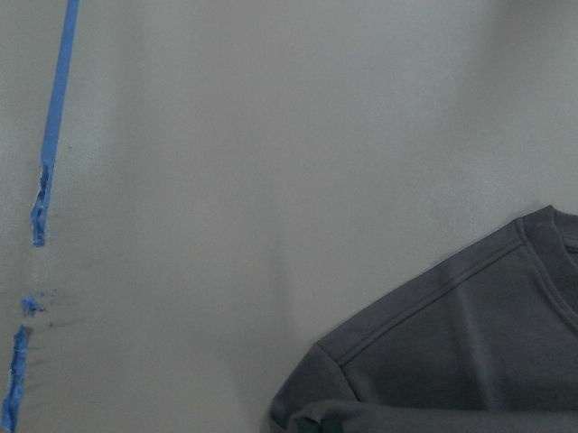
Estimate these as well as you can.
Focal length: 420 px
Pixel x=284, y=309 — depth (mm)?
Answer:
232 mm.
Tell me how far into the scene pixel x=490, y=289 sits, measured from the camera. Report lengths in mm.
Answer:
230 mm.
nearer the camera? pixel x=425, y=164 or pixel x=399, y=385
Answer:
Pixel x=399, y=385.
is pixel x=234, y=263 further away than 100 mm from cam
Answer:
Yes.
Could you tell me how far apart pixel x=490, y=289 and pixel x=284, y=309 really are (mm)?
Answer:
114 mm.
